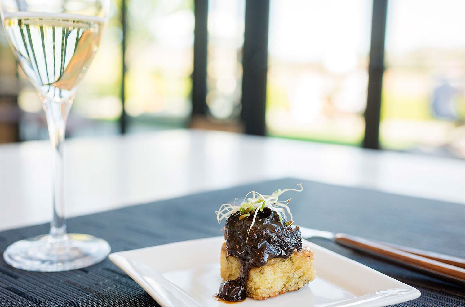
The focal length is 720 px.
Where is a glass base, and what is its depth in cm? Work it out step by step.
Location: (56, 253)
Edge pixels: (3, 256), (109, 249)
Span in pixels = sqrt((109 - 3)^2 + (256 - 249)^2) = 106 px
Actual span: about 6.9 cm
Depth = focal length * actual span / span in pixels = 720 * 6.9 / 106 = 46.9 cm
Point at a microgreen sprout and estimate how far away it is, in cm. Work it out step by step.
Location: (257, 206)
Edge pixels: (215, 213), (303, 189)
Span in pixels = sqrt((303 - 215)^2 + (213 - 189)^2) = 91 px
Actual span: about 5.4 cm
Depth = focal length * actual span / span in pixels = 720 * 5.4 / 91 = 42.7 cm
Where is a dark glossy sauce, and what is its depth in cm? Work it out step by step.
Location: (255, 247)
Edge pixels: (216, 296), (282, 217)
Span in pixels = sqrt((282 - 216)^2 + (296 - 217)^2) = 103 px
Actual span: about 5.8 cm
Depth = focal length * actual span / span in pixels = 720 * 5.8 / 103 = 40.5 cm
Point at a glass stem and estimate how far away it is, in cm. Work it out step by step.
Location: (57, 173)
Edge pixels: (57, 102), (58, 240)
Span in pixels = sqrt((58 - 57)^2 + (240 - 102)^2) = 138 px
Actual span: about 9.1 cm
Depth = focal length * actual span / span in pixels = 720 * 9.1 / 138 = 47.5 cm
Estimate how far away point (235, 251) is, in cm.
41.0
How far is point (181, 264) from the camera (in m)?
0.435
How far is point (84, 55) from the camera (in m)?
0.467
